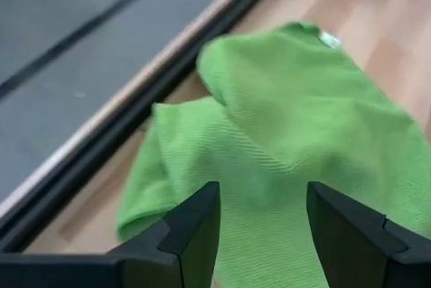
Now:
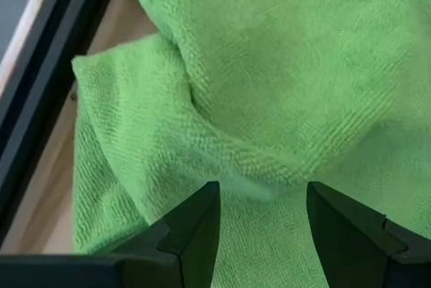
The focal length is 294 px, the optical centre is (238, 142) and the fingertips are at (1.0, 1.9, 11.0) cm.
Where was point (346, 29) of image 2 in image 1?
[317, 114]
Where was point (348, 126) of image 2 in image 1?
[316, 153]
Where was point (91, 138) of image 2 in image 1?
[155, 143]
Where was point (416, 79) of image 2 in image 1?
[358, 142]
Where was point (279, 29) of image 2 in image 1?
[279, 108]
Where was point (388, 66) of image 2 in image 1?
[341, 130]
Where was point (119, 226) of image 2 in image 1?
[155, 205]
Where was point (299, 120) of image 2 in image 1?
[287, 148]
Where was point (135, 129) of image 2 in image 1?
[189, 134]
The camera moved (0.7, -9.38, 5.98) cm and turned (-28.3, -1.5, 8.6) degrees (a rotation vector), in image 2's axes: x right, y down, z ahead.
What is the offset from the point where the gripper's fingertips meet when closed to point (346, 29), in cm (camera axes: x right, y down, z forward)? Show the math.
Same point in image 1: (317, 114)
Lens distortion: small
Corrected for the turn = (317, 114) rotated by (28.3, 1.5, -8.6) degrees = (324, -71)
Disparity in y = -71 - 29 = -100 px
Pixels from centre = -71 - 142 = -213 px
Depth = (focal length * move down - pixels from centre * move ahead) / disparity = (294 * (-9.38) - (-213) * 5.98) / (-100) = (-2757.72 - (-1273.74)) / (-100) = -1483.98 / (-100) = 14.8 cm
Right of the camera = (x - centre x) * depth / focal length = (346 - 238) * 14.8 / 294 = 5.4 cm
Down from the camera = (y - centre y) * depth / focal length = (29 - 142) * 14.8 / 294 = -5.7 cm
Offset = (right, down, depth) - fingertips = (5.4, -5.7, 14.8) - (1.0, 1.9, 11.0) = (4.4, -7.6, 3.8) cm
Is that point where the fingertips would close? no
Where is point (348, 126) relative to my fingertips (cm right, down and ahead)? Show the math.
Same point in image 1: (316, 153)
Lens distortion: small
Corrected for the turn = (316, 153) rotated by (28.3, 1.5, -8.6) degrees = (324, -17)
Disparity in y = -17 - 126 = -143 px
Pixels from centre = -17 - 142 = -159 px
Depth = (focal length * move down - pixels from centre * move ahead) / disparity = (294 * (-9.38) - (-159) * 5.98) / (-143) = (-2757.72 - (-950.82)) / (-143) = -1806.9 / (-143) = 12.6 cm
Right of the camera = (x - centre x) * depth / focal length = (348 - 238) * 12.6 / 294 = 4.7 cm
Down from the camera = (y - centre y) * depth / focal length = (126 - 142) * 12.6 / 294 = -0.7 cm
Offset = (right, down, depth) - fingertips = (4.7, -0.7, 12.6) - (1.0, 1.9, 11.0) = (3.7, -2.6, 1.6) cm
Is that point where the fingertips would close? no
